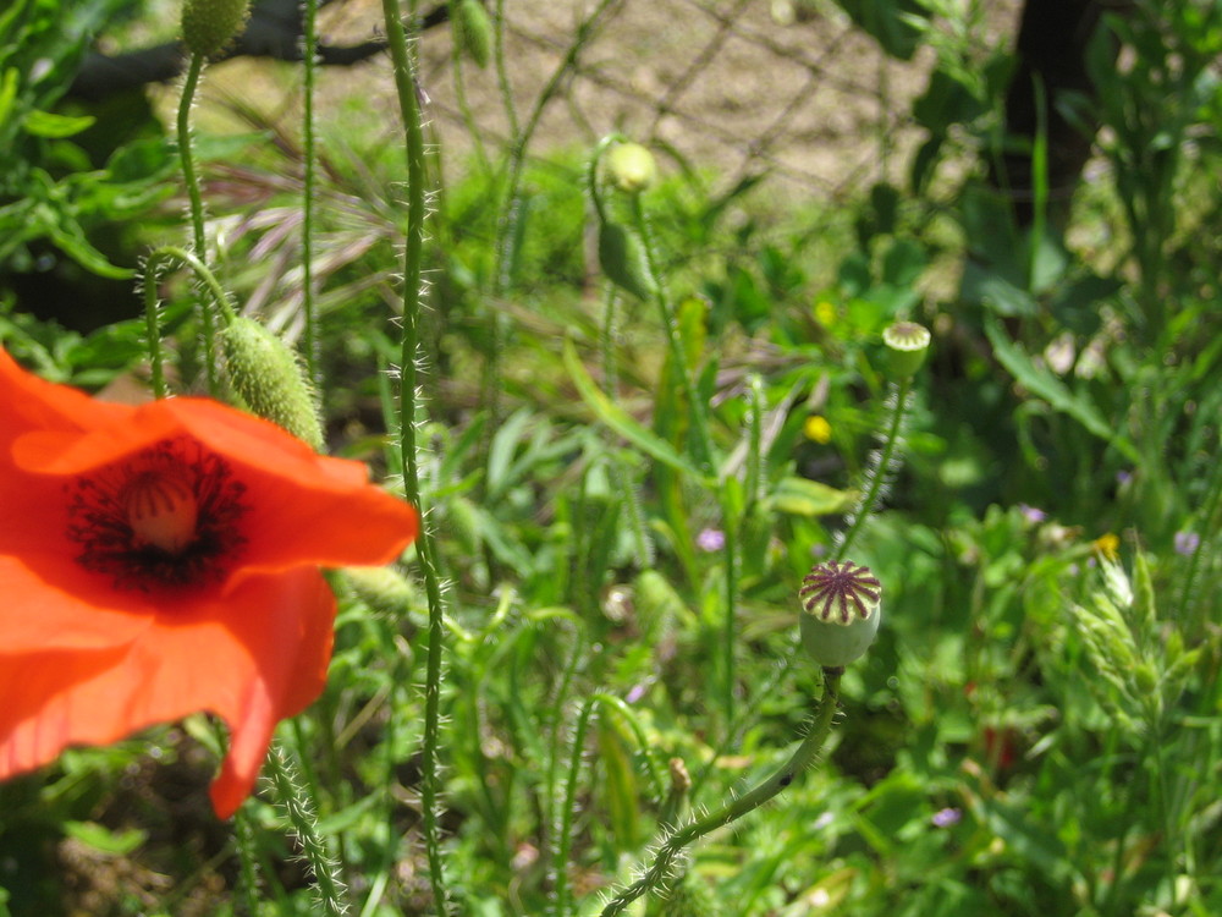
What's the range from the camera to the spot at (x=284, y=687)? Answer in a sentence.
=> I'd estimate 8.2 inches.
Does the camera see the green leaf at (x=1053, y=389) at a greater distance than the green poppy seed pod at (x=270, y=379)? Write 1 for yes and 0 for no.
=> 1
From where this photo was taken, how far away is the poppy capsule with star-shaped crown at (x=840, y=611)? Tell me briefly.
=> Looks like 8.6 inches.
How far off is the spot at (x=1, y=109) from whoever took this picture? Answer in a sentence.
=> The camera is 13.9 inches from the spot at (x=1, y=109).
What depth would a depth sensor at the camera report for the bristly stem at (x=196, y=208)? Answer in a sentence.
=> It's 10.4 inches away.
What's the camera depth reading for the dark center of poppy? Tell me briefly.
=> Around 9.5 inches.
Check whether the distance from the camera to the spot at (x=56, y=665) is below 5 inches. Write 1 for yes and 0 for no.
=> 0
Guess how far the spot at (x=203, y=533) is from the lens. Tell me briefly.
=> Around 9.6 inches.
